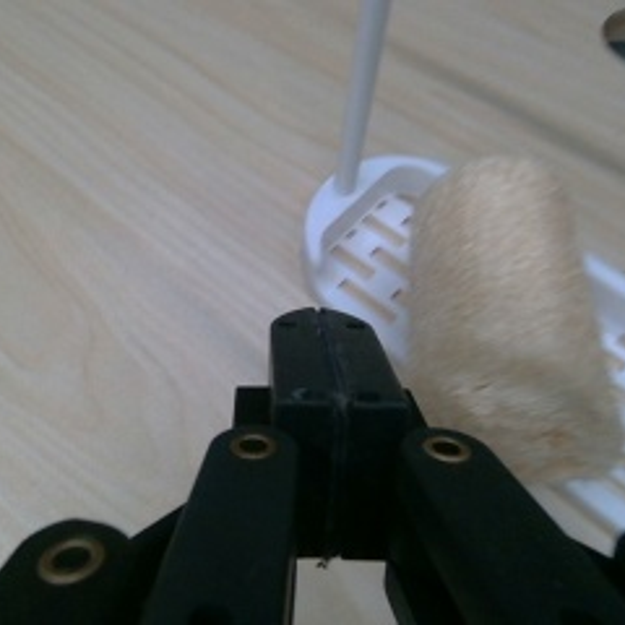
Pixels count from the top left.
Question: Ignore everything else; how wide is the fuzzy beige roll @ (506, 378), in cm?
Answer: 4.2 centimetres

Question: what depth is the fuzzy beige roll @ (506, 378) at
(in cm)
Answer: 12.1 centimetres

Question: I need the length of the fuzzy beige roll @ (506, 378). (in cm)
Answer: 8.1 centimetres

